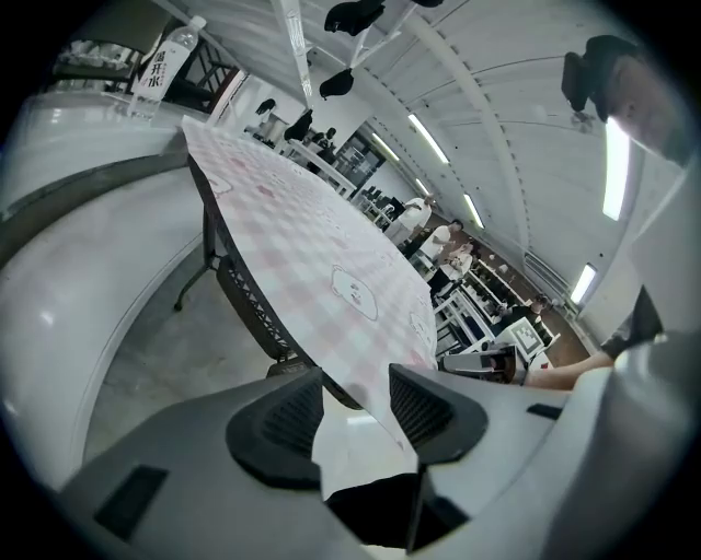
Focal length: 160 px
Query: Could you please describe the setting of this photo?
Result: An indoor workspace with people and tables.
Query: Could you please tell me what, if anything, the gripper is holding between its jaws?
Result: The gripper is not holding anything between its jaws.
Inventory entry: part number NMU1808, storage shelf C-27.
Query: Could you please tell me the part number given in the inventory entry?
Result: The part number is NMU1808.
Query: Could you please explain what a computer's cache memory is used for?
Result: Cache memory keeps frequently used data close to the processor so it can be accessed more quickly.
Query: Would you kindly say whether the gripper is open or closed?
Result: It is open.
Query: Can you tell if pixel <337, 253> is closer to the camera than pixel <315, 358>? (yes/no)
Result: no
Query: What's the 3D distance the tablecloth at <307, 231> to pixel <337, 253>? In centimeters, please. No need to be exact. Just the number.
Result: 6
